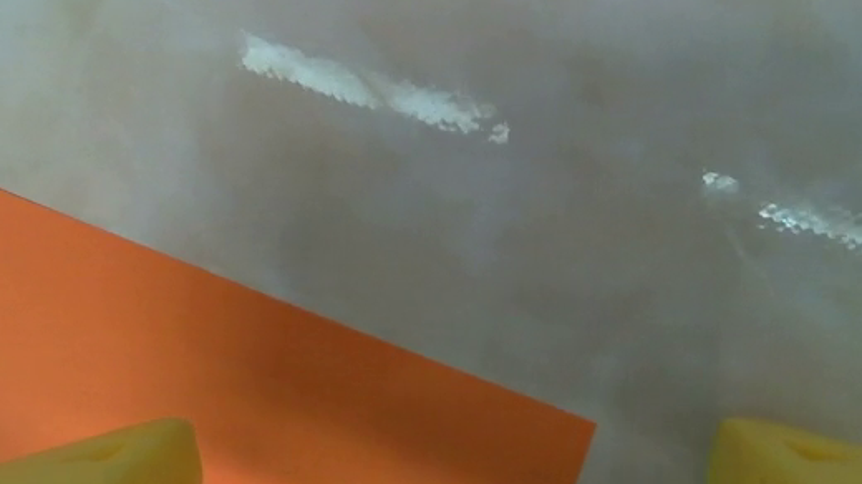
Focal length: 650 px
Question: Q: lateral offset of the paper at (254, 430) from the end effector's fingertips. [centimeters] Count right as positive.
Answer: -3.4

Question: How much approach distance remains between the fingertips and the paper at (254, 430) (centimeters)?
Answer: 1.3

